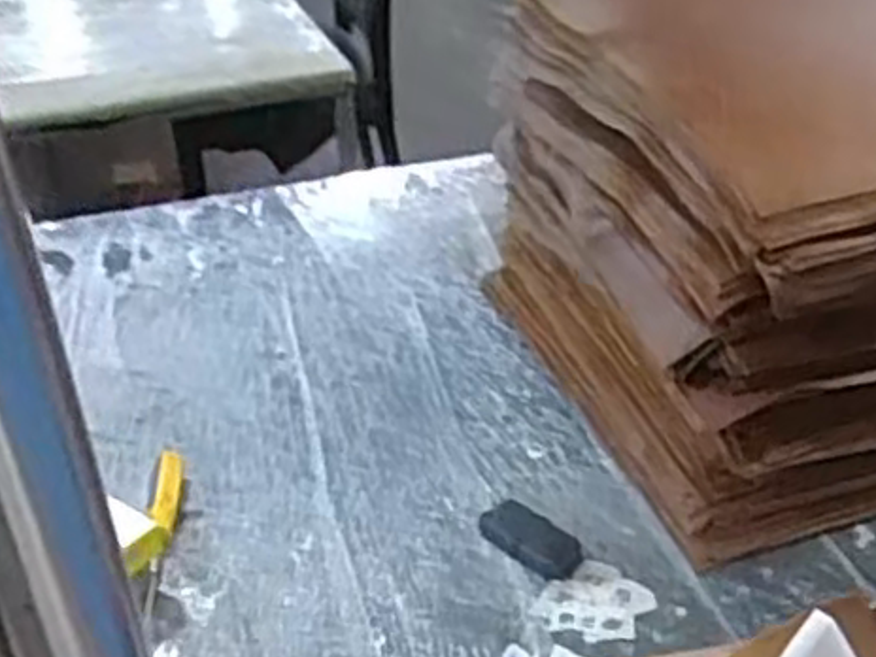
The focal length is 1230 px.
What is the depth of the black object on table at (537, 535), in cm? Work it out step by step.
Opposite edges: (484, 511), (574, 573)
Real span ≈ 10.8 cm
Span in the image = sqrt((574 - 484)^2 + (573 - 511)^2) = 109 px
Distance from the camera = focal length * real span / span in the image = 1230 * 10.8 / 109 = 121.9 cm
